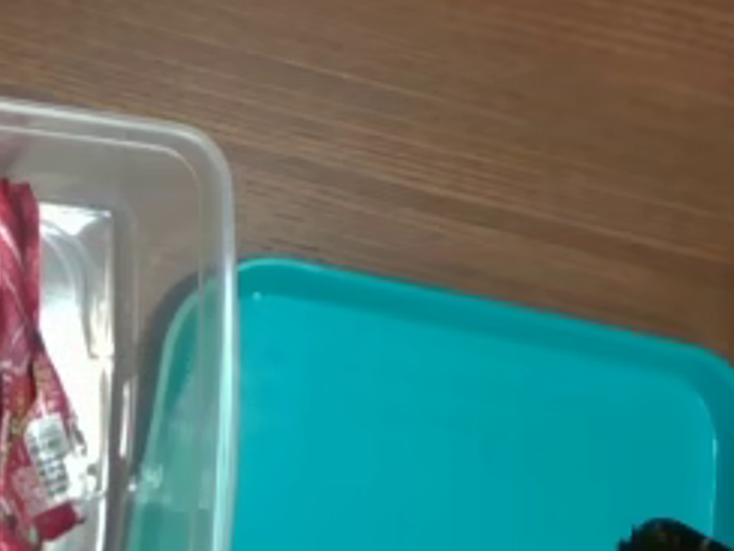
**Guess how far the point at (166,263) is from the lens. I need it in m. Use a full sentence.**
The camera is separated from the point at (166,263) by 0.395 metres.

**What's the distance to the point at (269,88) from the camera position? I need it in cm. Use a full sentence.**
The distance from the camera to the point at (269,88) is 43.8 centimetres.

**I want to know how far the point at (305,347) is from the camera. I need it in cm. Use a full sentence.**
Measured from the camera, the point at (305,347) is 43.0 centimetres away.

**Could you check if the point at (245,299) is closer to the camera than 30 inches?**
yes

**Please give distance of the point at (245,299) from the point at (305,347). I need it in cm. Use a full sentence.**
The straight-line distance between the point at (245,299) and the point at (305,347) is 3.4 centimetres.

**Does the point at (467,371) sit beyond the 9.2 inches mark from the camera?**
yes

